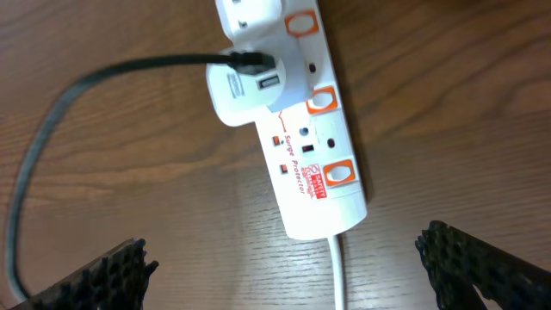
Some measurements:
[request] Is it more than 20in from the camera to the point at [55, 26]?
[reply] No.
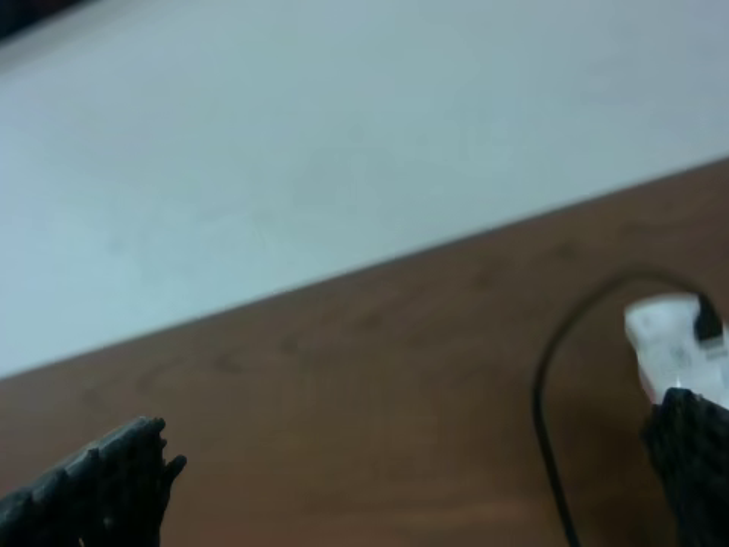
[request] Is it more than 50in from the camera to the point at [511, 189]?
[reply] No.
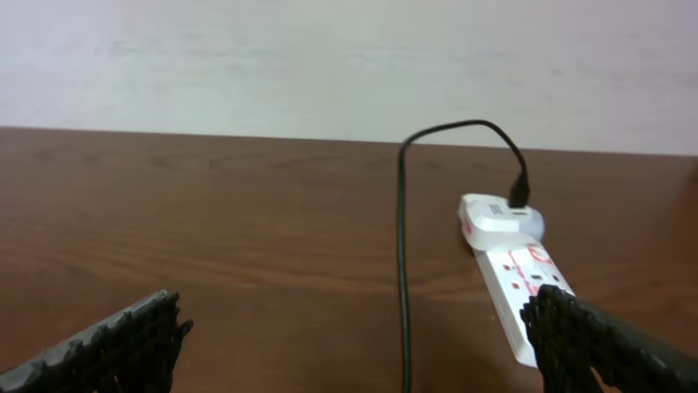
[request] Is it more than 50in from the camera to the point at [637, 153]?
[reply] No.
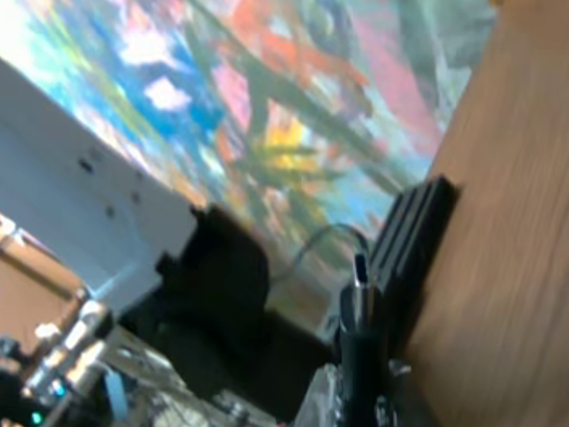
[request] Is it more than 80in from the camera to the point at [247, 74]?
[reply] No.
